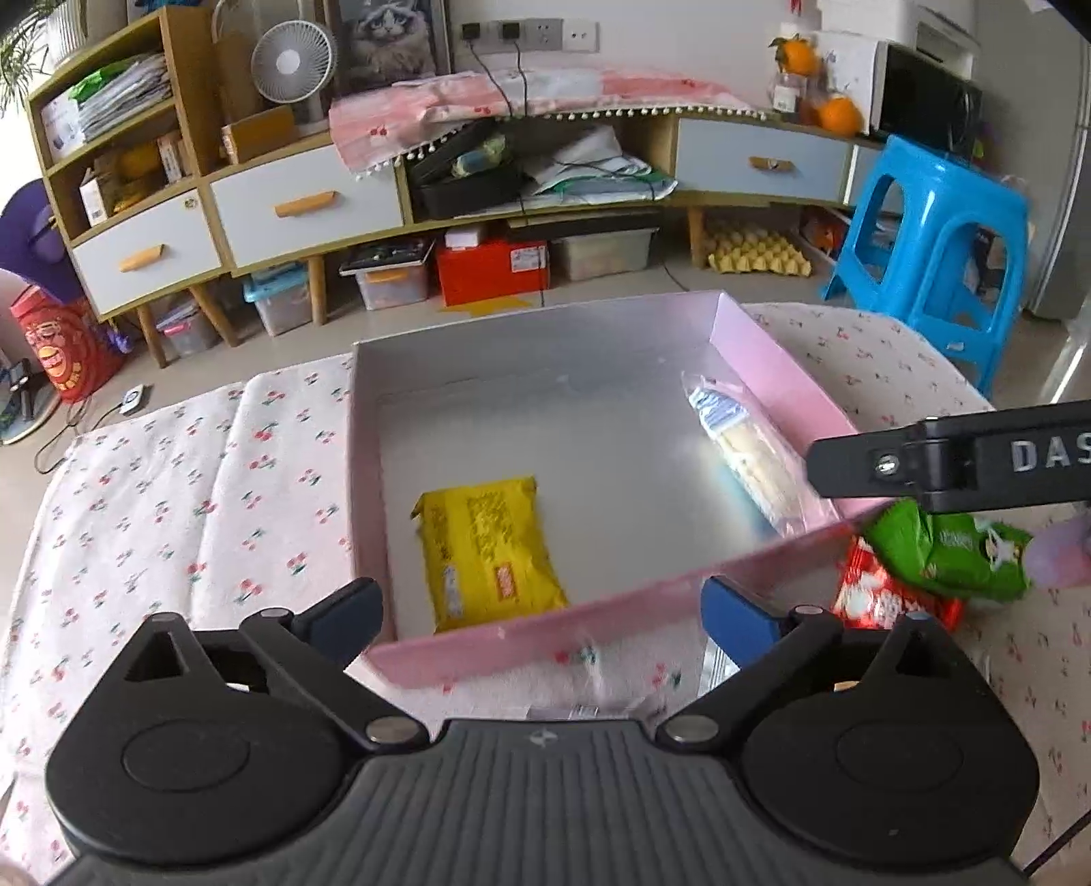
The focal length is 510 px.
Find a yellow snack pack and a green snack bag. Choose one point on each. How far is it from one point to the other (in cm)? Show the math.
Yellow snack pack: pixel (488, 549), depth: about 21.1 cm
Green snack bag: pixel (948, 546), depth: about 17.7 cm
Offset across the image: about 21.0 cm
Depth offset = 21.1 - 17.7 = 3.4 cm
Total distance = sqrt(offset across the image^2 + depth offset^2) = sqrt(21.0^2 + 3.4^2) = 21.3 cm
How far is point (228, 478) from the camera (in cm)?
27.7
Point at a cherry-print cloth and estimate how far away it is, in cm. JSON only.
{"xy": [171, 491], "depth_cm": 27.1}
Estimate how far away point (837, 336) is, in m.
0.37
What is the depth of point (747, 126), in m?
0.81
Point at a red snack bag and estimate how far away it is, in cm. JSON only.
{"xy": [887, 600], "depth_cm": 18.2}
